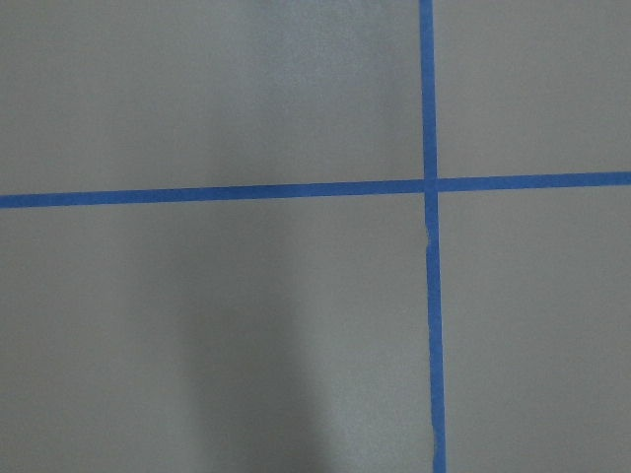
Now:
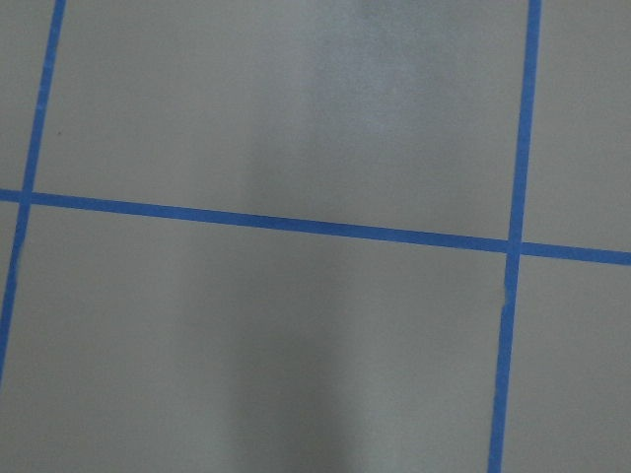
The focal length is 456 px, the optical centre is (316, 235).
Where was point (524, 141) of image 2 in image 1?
[428, 74]
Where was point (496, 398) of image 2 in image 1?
[431, 339]
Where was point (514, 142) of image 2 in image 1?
[418, 76]
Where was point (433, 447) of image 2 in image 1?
[375, 397]
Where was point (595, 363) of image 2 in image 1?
[523, 289]
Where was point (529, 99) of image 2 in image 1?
[429, 28]
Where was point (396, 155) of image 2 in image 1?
[299, 106]
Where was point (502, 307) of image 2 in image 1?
[426, 248]
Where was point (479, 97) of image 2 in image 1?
[377, 33]
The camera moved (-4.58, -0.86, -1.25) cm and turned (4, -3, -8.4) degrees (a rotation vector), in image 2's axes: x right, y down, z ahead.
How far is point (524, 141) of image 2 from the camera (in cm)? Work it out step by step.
Match in image 1: (428, 74)
Lens distortion: small
Corrected for the turn = (428, 74) rotated by (-4, 3, 8.4) degrees = (471, 126)
Shift in x = 471 − 524 = -53 px
Pixels from centre = 471 − 316 = 155 px
Depth = (focal length × move right − pixels from centre × move ahead) ÷ shift = (456 × (-4.58) − 155 × (-1.25)) ÷ (-53) = (-2088.48 − (-193.75)) ÷ (-53) = -1894.73 ÷ (-53) = 35.7 cm
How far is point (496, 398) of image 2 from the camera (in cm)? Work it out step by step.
Match in image 1: (431, 339)
Lens distortion: small
Corrected for the turn = (431, 339) rotated by (-4, 3, 8.4) degrees = (440, 393)
Shift in x = 440 − 496 = -56 px
Pixels from centre = 440 − 316 = 124 px
Depth = (focal length × move right − pixels from centre × move ahead) ÷ shift = (456 × (-4.58) − 124 × (-1.25)) ÷ (-56) = (-2088.48 − (-155)) ÷ (-56) = -1933.48 ÷ (-56) = 34.5 cm
